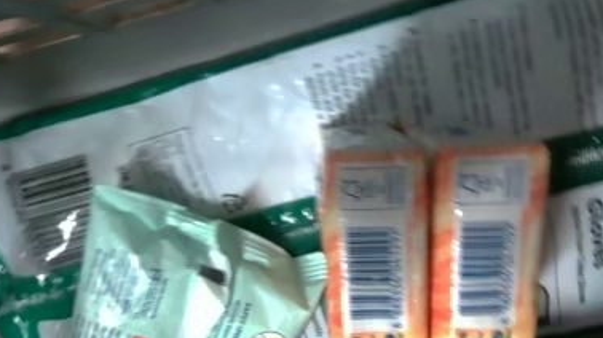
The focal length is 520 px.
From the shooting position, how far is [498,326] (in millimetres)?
130

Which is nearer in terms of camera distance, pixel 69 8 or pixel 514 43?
pixel 69 8

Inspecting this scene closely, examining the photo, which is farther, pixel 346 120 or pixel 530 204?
pixel 346 120

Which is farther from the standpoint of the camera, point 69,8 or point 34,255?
point 34,255

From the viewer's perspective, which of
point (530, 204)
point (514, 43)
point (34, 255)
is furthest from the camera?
point (34, 255)

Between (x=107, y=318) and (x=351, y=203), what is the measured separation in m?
0.097

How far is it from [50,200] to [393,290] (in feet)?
0.404

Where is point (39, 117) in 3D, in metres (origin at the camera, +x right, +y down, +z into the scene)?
(-0.089, -0.017, 0.179)

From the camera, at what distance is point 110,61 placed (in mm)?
173

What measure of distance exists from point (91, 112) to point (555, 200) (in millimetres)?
160

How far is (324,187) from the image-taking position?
0.127 metres

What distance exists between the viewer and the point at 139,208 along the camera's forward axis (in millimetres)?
168

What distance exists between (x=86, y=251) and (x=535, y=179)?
13.5 centimetres

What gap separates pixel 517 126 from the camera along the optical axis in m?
0.171

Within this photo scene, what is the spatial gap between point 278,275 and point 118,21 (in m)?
0.094

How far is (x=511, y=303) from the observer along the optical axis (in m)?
0.129

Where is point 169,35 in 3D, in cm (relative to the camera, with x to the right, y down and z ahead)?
(-4.2, -4.2, 16.9)

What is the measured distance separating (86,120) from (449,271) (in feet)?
0.417

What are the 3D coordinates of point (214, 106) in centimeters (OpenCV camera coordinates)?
(-2.9, -2.1, 17.4)

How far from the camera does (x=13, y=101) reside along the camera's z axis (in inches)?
7.01

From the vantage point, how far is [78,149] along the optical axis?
0.585 feet

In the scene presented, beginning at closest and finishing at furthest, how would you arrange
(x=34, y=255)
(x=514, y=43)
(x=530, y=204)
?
1. (x=530, y=204)
2. (x=514, y=43)
3. (x=34, y=255)

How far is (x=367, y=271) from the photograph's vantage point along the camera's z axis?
0.129 m
